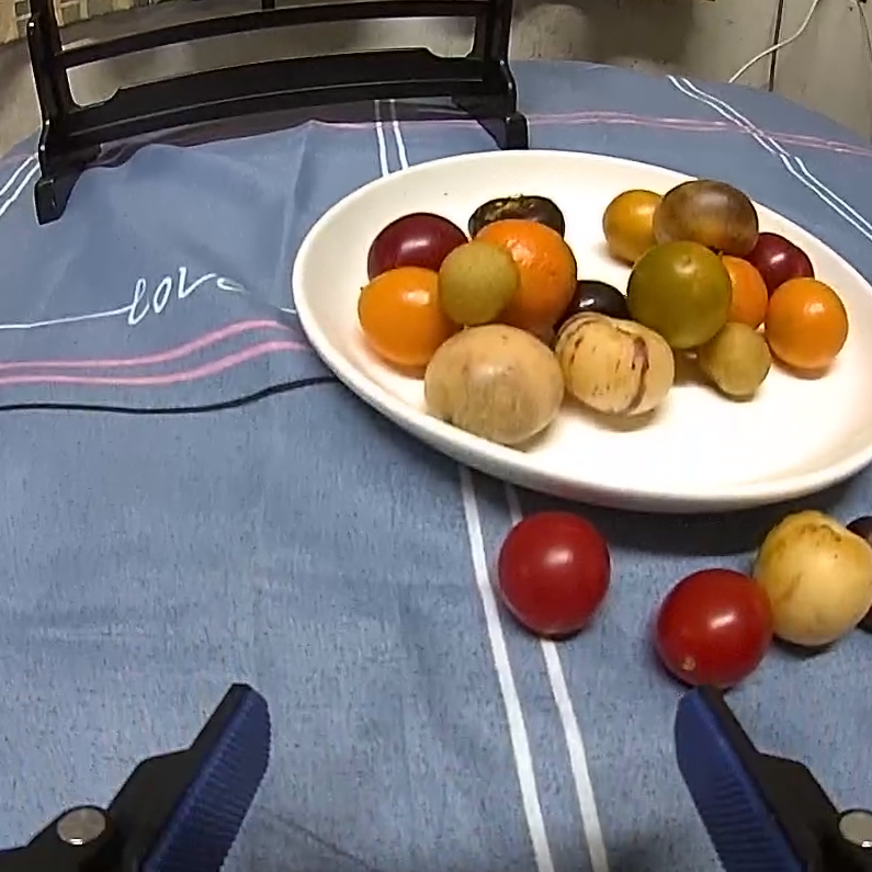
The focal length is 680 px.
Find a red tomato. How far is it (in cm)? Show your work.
Location: (552, 558)
Opposite edges: (553, 511), (553, 636)
Apparent size = 636 - 511 = 125 px
True size ≈ 3.3 cm
Depth = focal length × true size / apparent size = 680 × 3.3 / 125 = 18.0 cm
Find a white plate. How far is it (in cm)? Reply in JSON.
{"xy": [703, 455], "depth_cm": 22.5}
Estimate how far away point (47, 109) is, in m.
0.35
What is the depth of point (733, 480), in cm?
21.7
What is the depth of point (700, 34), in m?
0.94
